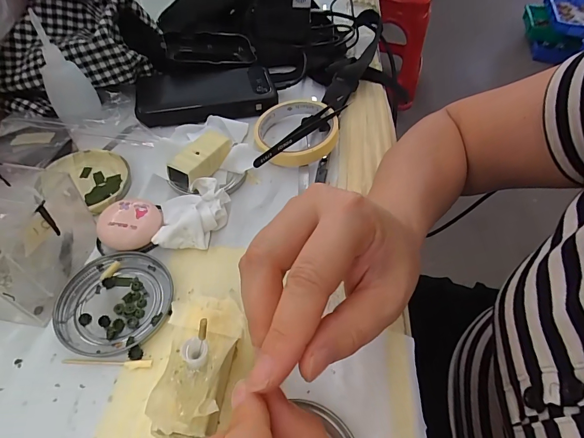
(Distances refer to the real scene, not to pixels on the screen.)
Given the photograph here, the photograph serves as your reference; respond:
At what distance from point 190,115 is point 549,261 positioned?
0.353 meters

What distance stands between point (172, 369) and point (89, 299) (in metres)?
0.103

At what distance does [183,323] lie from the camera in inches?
8.75

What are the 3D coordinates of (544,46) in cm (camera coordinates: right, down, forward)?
(159.4, -108.5, 220.5)

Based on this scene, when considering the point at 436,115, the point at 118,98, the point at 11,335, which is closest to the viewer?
the point at 11,335

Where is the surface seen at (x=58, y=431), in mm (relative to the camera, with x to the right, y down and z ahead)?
(-141, 128, 211)

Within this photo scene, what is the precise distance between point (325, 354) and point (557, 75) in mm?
268

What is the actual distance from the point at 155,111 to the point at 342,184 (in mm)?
214

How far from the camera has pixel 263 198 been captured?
0.336 m

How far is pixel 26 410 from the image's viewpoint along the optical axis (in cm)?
21.7

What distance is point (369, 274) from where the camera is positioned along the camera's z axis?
16.6cm

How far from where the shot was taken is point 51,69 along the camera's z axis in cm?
33.9

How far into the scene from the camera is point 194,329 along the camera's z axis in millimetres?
220

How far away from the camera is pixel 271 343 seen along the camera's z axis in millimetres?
133

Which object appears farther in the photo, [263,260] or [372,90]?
[372,90]

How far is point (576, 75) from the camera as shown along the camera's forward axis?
0.238 metres

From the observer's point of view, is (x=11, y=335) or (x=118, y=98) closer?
(x=11, y=335)

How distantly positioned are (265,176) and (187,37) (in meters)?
0.227

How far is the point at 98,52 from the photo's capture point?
360 millimetres

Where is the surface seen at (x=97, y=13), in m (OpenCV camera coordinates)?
(-0.220, -0.232, 0.395)

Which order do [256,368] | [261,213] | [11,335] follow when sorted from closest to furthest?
[256,368] < [11,335] < [261,213]

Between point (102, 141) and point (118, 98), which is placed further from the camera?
point (118, 98)

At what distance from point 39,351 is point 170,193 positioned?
0.512ft
